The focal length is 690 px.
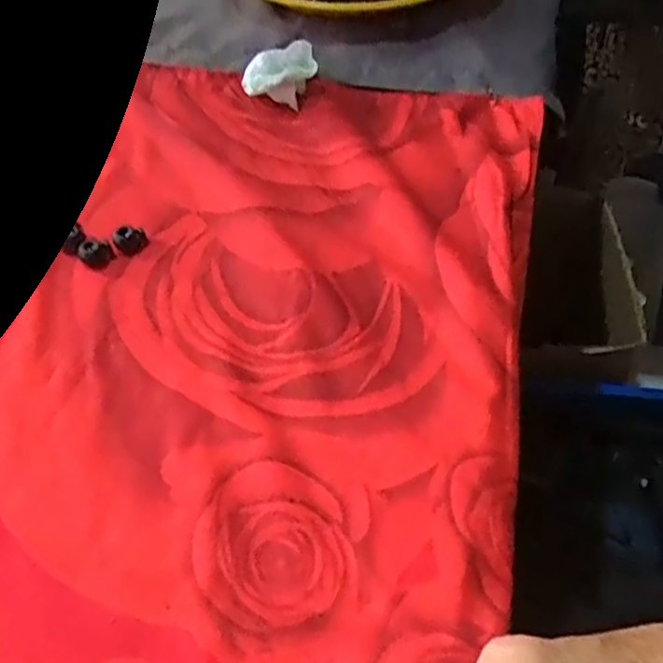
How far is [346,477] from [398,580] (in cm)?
5.2

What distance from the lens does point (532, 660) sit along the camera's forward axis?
199mm

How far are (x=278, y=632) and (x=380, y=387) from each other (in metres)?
0.126

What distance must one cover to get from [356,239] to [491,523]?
0.187m

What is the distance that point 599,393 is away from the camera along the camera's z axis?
62.7cm

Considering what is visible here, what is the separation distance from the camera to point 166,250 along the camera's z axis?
418 millimetres

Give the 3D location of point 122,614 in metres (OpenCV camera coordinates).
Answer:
(-0.087, 0.118, 0.286)

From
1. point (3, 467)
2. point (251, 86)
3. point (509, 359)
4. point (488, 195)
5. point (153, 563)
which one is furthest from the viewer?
point (251, 86)

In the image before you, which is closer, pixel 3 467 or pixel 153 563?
pixel 153 563

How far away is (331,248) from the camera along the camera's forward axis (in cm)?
40.9

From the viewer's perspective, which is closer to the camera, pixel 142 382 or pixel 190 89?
pixel 142 382

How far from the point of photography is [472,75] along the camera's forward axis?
521mm

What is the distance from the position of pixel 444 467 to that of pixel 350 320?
0.328ft

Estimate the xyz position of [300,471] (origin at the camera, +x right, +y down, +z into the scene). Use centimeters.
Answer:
(-1.5, 6.5, 32.0)

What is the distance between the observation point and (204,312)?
38.7 cm

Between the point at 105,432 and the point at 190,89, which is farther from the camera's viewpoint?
the point at 190,89

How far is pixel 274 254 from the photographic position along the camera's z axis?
0.406 meters

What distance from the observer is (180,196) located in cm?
45.4

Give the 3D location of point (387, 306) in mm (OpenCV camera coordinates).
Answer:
(31, -14, 380)

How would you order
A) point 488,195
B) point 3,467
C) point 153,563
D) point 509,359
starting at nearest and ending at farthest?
point 153,563
point 3,467
point 509,359
point 488,195

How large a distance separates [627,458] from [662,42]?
15.96 inches

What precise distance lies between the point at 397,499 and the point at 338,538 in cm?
3.2

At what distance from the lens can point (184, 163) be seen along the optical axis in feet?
1.533
